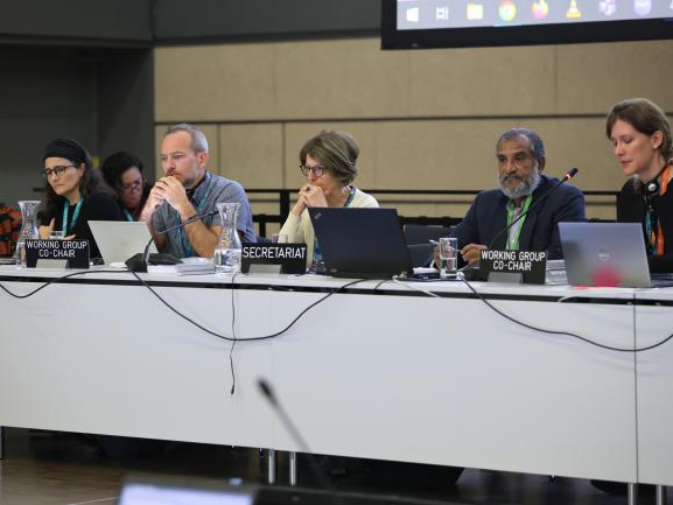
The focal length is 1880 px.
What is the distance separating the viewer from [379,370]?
5.49 metres

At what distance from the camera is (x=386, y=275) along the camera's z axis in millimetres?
5572

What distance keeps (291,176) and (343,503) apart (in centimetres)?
1171

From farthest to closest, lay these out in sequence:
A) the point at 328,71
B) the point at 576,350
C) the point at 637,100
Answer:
the point at 328,71 > the point at 637,100 > the point at 576,350

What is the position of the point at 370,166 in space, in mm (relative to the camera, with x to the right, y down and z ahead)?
(241, -614, 13352)

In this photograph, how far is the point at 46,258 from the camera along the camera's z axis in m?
6.51

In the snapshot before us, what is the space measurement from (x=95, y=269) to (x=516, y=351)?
169cm

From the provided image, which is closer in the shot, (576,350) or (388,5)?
(576,350)

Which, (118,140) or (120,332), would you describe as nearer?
(120,332)

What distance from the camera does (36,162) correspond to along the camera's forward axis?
15.4 meters

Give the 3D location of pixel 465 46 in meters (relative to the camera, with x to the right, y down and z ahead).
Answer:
(0.64, -1.02, 9.24)

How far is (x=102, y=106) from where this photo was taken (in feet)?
50.3

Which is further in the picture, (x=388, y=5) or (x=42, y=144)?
(x=42, y=144)

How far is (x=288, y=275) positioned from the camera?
585cm

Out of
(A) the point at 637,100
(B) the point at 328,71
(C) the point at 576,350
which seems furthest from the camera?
(B) the point at 328,71

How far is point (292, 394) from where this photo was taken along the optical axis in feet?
18.6

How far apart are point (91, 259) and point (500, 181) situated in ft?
5.34

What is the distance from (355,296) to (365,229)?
212 millimetres

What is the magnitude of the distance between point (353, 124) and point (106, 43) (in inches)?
81.7

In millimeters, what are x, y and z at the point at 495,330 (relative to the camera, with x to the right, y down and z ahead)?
(443, 218, 5239)

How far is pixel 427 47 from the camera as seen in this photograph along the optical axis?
936 cm

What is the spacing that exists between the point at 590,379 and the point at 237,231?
1.95 meters

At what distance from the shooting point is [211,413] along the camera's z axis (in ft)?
19.2
